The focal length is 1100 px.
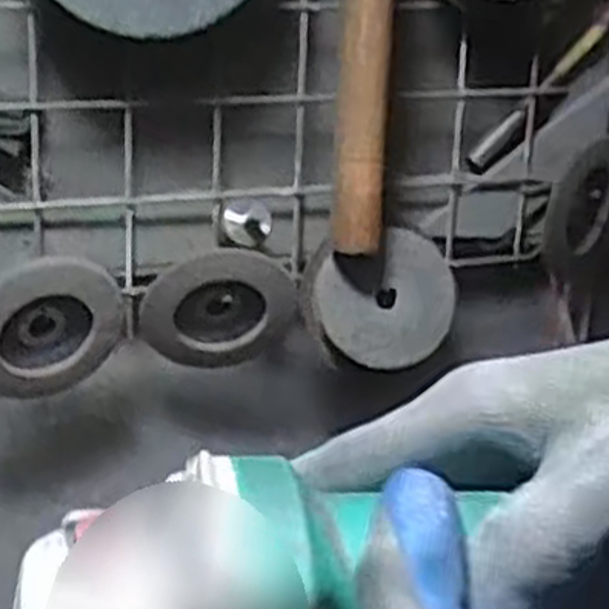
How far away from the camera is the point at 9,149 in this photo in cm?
59.1

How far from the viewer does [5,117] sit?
1.912 ft

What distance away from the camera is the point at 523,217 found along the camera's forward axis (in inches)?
29.15

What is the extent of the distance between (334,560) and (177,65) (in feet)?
1.150

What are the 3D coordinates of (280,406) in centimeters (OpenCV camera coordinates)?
(-1.7, 7.0, 75.3)

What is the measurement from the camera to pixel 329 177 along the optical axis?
0.674 meters

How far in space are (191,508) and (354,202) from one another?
360 mm

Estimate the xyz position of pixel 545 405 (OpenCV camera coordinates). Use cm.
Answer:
(7.1, 3.0, 33.7)

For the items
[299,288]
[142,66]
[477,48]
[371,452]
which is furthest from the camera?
[477,48]

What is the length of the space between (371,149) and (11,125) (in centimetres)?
20.1

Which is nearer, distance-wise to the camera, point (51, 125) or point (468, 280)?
point (51, 125)

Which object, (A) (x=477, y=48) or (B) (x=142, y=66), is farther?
(A) (x=477, y=48)

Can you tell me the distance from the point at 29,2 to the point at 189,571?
367 mm

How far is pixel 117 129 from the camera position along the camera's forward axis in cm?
61.4

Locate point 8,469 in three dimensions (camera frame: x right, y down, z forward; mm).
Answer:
(-191, 107, 695)

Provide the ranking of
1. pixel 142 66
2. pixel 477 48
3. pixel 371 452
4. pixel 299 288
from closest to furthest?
1. pixel 371 452
2. pixel 142 66
3. pixel 299 288
4. pixel 477 48

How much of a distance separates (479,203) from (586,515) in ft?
1.433

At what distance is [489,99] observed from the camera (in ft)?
2.293

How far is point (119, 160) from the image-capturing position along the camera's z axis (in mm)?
628

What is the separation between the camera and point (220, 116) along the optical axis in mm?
628

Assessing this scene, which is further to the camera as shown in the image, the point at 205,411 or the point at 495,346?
the point at 495,346

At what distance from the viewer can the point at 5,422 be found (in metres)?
0.687

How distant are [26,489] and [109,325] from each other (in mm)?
145
